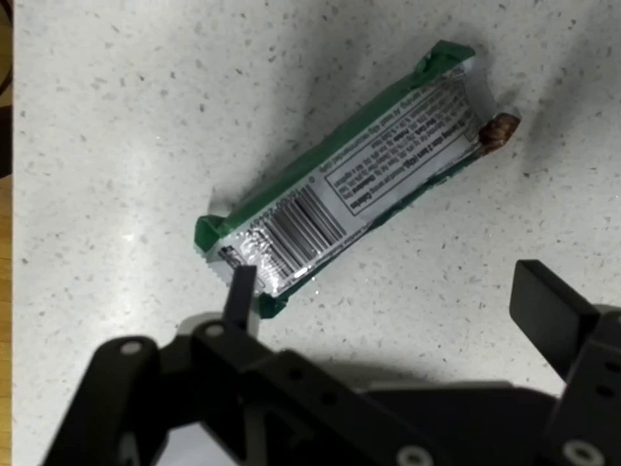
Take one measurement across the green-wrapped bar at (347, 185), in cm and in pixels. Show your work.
Actual size ≈ 13.2 cm
Edge pixels: (222, 277), (485, 84)
Size in the image = √((485 - 222)² + (277 - 84)²) = 326 px
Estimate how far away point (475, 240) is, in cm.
21.4
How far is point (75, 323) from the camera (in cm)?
22.1
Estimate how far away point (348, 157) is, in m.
0.173
